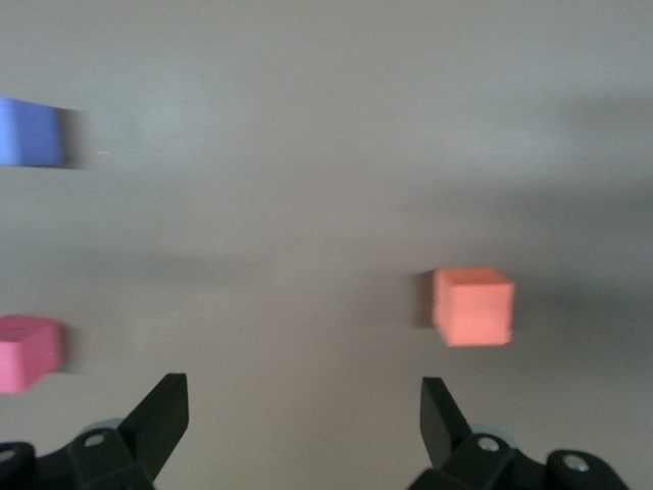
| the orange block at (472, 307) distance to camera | 38 cm |
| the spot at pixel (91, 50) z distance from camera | 39 cm |
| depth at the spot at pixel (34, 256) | 44 cm |
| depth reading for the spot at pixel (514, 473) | 10 cm |
